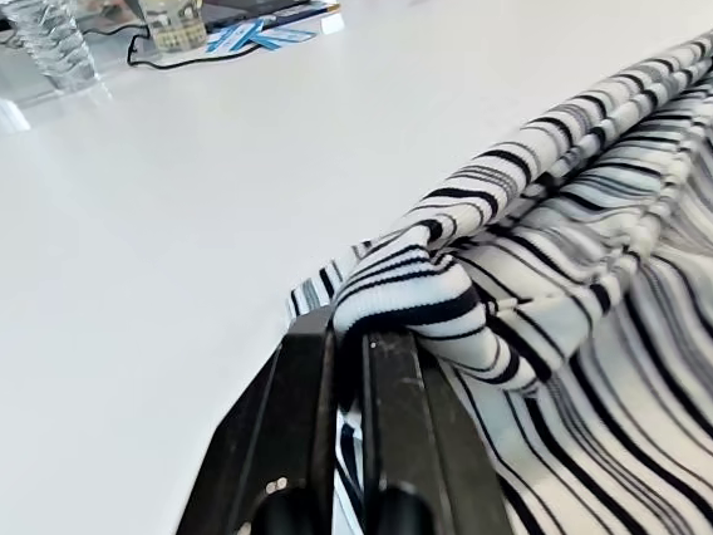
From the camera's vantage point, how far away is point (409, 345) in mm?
68

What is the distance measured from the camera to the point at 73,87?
53.3 centimetres

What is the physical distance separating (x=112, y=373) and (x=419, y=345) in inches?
6.67

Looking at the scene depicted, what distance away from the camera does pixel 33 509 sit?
13.3cm

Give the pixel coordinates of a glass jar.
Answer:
(172, 6)

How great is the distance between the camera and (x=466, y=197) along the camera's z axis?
0.10 meters

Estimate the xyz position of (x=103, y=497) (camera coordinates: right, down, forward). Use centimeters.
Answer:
(-9.3, 8.5, 13.4)

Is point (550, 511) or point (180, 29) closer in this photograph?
point (550, 511)

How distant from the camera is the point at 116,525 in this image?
12.7cm

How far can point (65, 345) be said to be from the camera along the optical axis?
0.19 m

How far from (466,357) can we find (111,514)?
0.463ft

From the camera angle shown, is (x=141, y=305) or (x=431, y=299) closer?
(x=431, y=299)

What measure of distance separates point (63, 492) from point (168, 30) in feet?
2.17

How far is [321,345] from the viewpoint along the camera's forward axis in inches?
2.74

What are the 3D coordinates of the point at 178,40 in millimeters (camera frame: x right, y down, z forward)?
(-269, -341, 611)

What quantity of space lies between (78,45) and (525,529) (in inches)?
27.05

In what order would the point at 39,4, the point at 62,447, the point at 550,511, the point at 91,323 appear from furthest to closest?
the point at 39,4, the point at 91,323, the point at 62,447, the point at 550,511

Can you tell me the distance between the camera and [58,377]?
17.9 centimetres
